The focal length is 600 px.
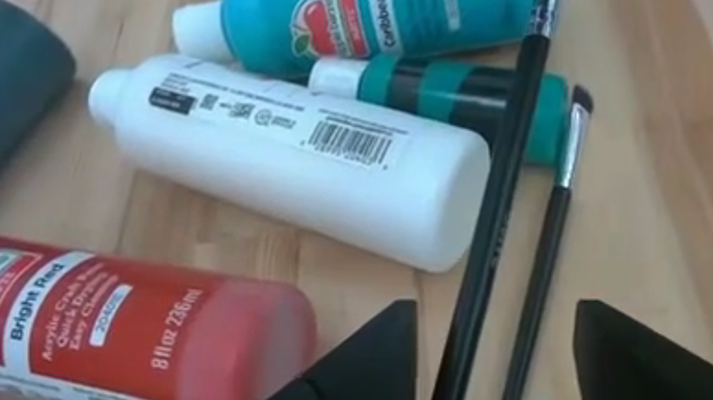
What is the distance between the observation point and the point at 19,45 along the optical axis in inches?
11.46

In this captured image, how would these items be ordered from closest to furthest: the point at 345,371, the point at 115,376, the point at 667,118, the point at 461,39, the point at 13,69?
the point at 345,371 < the point at 115,376 < the point at 667,118 < the point at 461,39 < the point at 13,69

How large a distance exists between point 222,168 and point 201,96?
0.089ft

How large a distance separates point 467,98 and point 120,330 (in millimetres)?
134

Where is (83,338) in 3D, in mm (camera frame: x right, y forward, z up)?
(-76, 181, -39)

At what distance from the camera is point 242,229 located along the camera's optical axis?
0.813ft

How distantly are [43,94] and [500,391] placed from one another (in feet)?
0.81

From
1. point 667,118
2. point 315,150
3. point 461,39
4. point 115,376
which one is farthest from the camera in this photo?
point 461,39

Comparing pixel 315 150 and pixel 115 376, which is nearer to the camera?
pixel 115 376

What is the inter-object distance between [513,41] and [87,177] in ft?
0.65

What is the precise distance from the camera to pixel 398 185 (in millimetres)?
183

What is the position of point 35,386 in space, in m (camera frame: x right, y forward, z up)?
(-0.093, 0.191, -0.055)

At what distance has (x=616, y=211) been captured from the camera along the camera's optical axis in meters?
0.21

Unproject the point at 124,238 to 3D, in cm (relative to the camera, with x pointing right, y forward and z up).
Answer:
(-9.3, 26.2, -1.6)

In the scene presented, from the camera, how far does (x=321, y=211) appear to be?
7.89 inches

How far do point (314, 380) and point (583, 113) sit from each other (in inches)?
7.45

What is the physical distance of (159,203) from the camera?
26.7 cm

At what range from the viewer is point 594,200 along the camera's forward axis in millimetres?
211

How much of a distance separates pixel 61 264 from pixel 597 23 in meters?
0.23

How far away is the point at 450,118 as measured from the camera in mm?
218

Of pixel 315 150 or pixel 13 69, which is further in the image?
pixel 13 69

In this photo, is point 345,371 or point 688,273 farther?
point 688,273

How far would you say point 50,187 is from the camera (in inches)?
11.42
